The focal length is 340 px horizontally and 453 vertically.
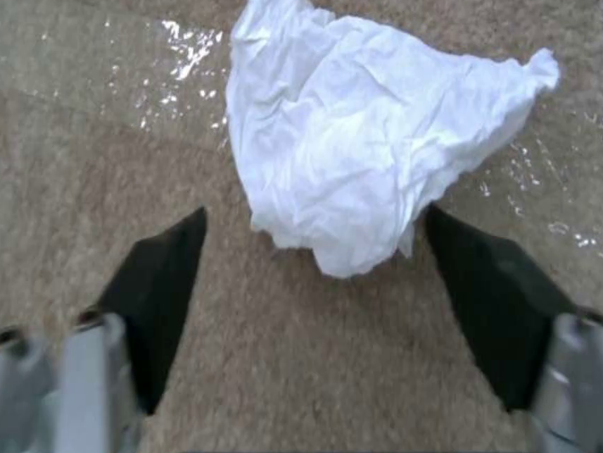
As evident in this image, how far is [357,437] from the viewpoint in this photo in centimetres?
11.9

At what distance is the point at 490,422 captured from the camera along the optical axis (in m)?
0.11

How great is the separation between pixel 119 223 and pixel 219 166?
4.9cm

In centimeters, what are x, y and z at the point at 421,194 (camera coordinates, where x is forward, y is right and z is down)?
(10.1, 3.5, -0.7)

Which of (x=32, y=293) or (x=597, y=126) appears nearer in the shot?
(x=597, y=126)

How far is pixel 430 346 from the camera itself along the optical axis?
118 mm

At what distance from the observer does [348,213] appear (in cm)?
10.8

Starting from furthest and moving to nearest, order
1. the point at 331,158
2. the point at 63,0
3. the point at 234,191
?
the point at 63,0
the point at 234,191
the point at 331,158

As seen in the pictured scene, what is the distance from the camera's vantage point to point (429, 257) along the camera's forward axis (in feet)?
0.40

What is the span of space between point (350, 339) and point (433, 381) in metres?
0.03

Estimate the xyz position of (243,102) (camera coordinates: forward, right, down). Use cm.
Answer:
(12.4, -2.1, -3.4)

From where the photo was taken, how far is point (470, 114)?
0.10 m

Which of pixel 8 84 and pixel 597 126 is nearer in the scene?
pixel 597 126

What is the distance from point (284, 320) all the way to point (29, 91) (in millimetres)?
156

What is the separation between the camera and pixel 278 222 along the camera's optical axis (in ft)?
0.39

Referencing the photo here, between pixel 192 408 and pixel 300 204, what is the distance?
0.242 ft

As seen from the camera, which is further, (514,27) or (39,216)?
(39,216)

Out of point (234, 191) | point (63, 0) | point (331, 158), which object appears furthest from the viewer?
point (63, 0)

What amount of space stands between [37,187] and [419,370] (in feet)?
0.58

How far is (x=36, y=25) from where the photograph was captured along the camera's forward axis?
0.561 feet

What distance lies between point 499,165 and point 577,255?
0.103ft

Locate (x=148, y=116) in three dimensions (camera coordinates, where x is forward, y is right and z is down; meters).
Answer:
(0.151, -0.069, -0.037)

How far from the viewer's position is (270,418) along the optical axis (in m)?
0.12
